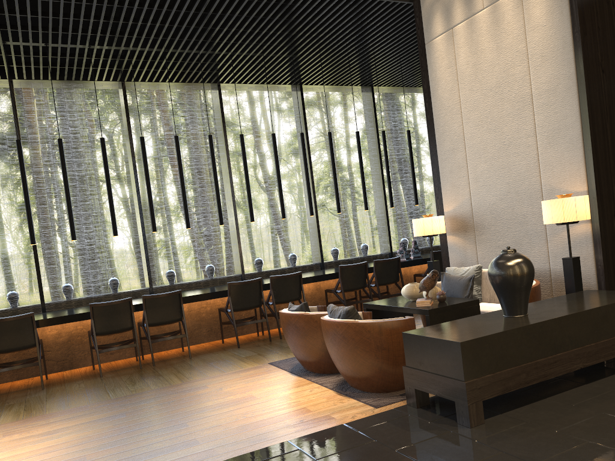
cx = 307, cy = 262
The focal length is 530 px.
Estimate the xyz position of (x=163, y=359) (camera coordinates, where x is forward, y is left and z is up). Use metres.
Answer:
(6.50, 1.76, -1.19)

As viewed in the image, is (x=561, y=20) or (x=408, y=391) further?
(x=561, y=20)

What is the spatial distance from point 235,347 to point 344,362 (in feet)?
9.34

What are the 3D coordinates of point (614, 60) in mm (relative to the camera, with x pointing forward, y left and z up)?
(4799, -2773, 1816)

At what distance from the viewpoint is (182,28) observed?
20.9 ft

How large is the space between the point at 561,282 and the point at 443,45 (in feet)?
9.82

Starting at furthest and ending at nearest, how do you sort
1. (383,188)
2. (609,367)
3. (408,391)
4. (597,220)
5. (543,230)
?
(383,188), (543,230), (597,220), (609,367), (408,391)

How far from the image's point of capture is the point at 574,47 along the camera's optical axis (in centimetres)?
470

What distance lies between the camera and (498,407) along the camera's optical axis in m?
3.44

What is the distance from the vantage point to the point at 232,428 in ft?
12.1

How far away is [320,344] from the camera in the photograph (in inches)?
185

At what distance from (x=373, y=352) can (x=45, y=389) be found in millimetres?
3746

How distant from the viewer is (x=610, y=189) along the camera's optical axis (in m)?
4.74

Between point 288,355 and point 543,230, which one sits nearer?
point 543,230

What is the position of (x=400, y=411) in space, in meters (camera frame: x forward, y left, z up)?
(3.60, -0.63, -1.01)

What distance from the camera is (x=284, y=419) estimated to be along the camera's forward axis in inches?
147

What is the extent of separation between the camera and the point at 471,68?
5787 millimetres

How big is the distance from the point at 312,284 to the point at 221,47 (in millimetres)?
3733

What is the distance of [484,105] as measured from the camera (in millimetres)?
5681

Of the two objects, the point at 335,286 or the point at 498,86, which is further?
the point at 335,286

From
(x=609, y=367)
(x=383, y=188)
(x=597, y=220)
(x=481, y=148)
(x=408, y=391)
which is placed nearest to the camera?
(x=408, y=391)

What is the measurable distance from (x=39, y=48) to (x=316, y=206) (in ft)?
15.7

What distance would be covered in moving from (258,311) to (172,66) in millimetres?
3793
